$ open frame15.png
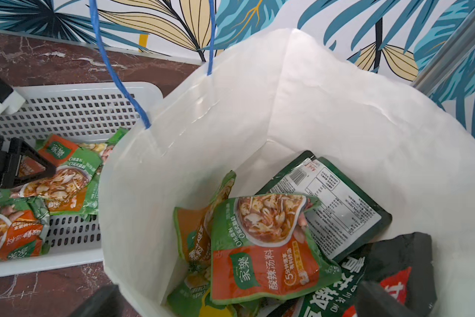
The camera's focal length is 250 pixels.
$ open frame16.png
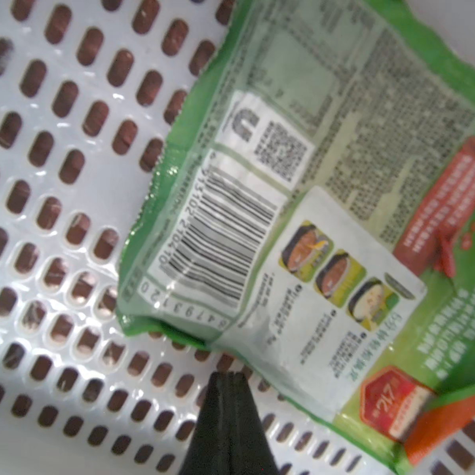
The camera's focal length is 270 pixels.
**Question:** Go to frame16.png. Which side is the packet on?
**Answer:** Right.

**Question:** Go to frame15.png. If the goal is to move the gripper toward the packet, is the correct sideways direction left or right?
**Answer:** Left.

